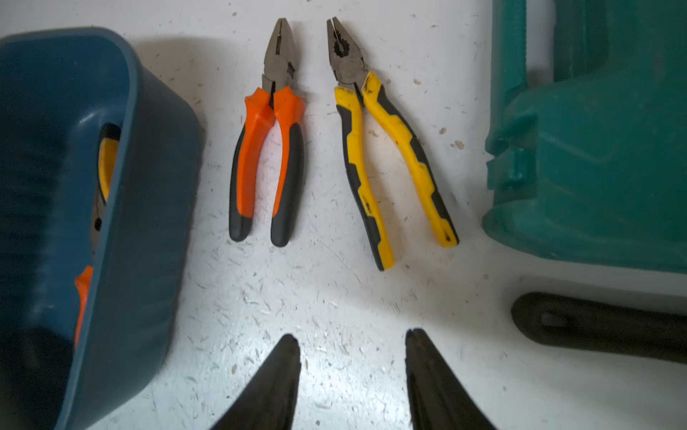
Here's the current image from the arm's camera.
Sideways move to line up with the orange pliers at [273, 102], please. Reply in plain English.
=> 0.064 m to the left.
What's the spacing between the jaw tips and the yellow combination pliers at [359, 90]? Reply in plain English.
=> About 0.156 m from the yellow combination pliers at [359, 90].
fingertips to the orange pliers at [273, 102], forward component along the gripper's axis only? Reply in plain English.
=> 0.138 m or so.
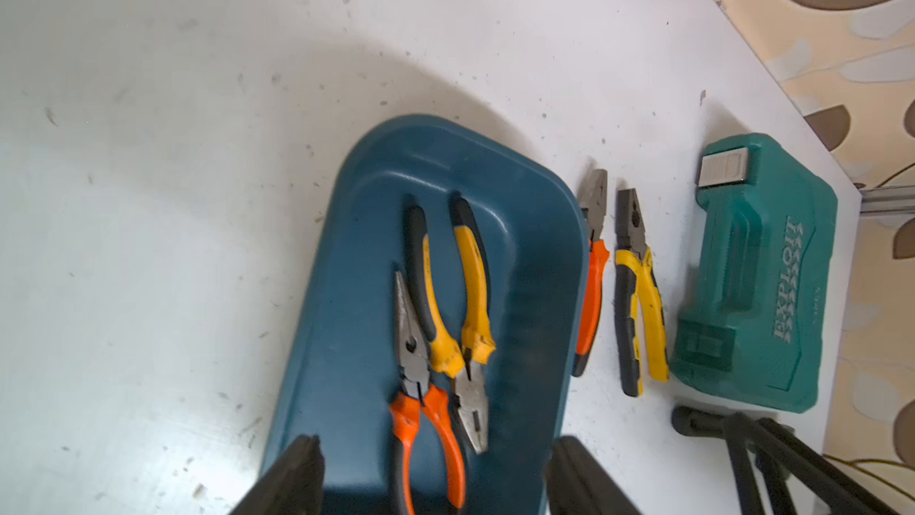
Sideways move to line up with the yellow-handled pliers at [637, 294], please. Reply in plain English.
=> 0.180 m to the right.
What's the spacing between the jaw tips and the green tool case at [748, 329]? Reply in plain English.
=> About 0.380 m from the green tool case.
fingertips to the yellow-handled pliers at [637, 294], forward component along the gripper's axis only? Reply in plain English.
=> 0.219 m or so.
